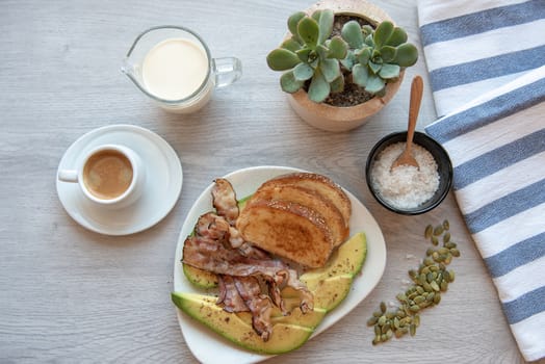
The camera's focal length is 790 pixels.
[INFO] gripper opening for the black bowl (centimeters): 8.5
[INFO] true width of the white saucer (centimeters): 12.4
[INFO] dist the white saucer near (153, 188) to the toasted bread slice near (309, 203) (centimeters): 16.0
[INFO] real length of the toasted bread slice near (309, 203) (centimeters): 9.2
